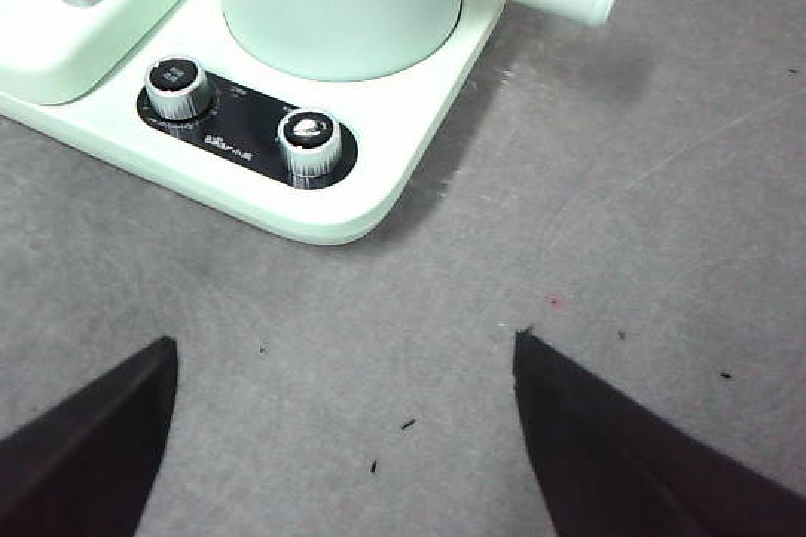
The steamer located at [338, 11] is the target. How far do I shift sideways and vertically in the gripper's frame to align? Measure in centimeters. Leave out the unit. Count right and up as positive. [-0.2, 3.5]
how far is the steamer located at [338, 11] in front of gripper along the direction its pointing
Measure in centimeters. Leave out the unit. 25.8
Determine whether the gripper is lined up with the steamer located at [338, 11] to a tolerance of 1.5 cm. no
